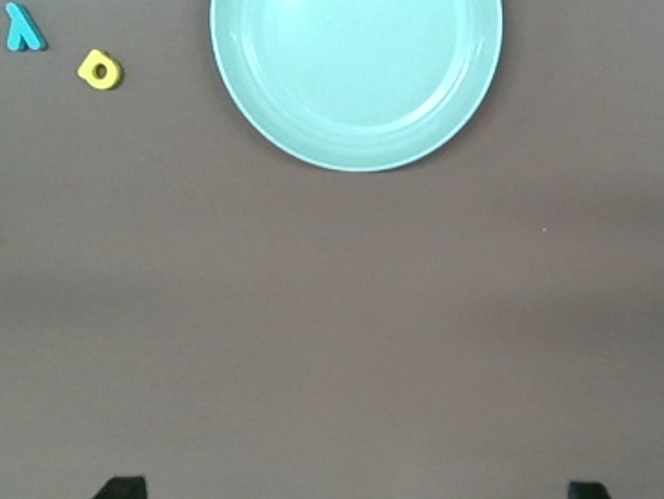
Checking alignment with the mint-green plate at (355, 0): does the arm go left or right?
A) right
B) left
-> B
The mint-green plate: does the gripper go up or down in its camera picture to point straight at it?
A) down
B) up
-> B
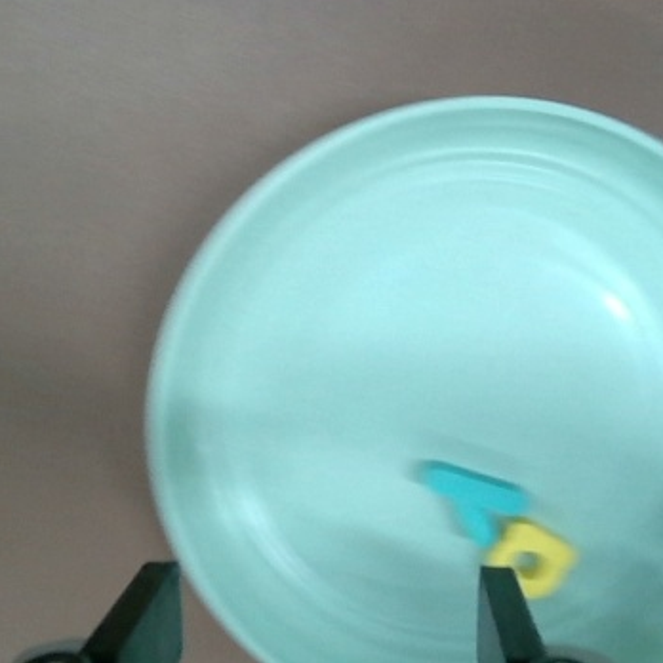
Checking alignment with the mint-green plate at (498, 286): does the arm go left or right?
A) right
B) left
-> A
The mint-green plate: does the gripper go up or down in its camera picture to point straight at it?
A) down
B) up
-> B
